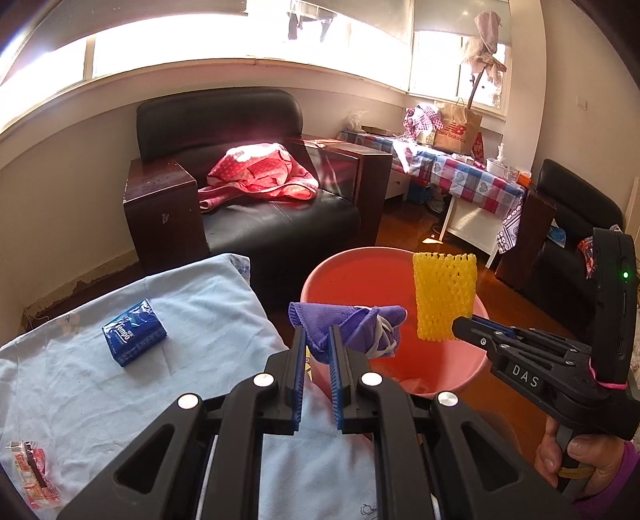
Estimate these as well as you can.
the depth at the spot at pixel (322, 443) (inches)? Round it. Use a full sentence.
The distance from the camera to the spot at pixel (322, 443) is 7 inches.
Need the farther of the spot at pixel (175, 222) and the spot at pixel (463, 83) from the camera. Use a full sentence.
Comparing the spot at pixel (463, 83) and the spot at pixel (175, 222), the more distant object is the spot at pixel (463, 83).
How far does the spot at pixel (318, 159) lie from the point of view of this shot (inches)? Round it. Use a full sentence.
The photo places the spot at pixel (318, 159) at a depth of 37 inches.
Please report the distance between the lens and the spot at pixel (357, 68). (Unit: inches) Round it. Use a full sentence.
The estimated depth of the spot at pixel (357, 68) from the camera is 53 inches.
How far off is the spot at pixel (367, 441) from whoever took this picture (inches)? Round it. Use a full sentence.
Seen from the camera, the spot at pixel (367, 441) lies at a depth of 7 inches.
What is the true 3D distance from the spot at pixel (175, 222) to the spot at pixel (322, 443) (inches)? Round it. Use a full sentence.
The actual distance between the spot at pixel (175, 222) and the spot at pixel (322, 443) is close to 21 inches.
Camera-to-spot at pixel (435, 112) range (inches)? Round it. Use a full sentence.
In this image, the depth of the spot at pixel (435, 112) is roughly 50 inches.
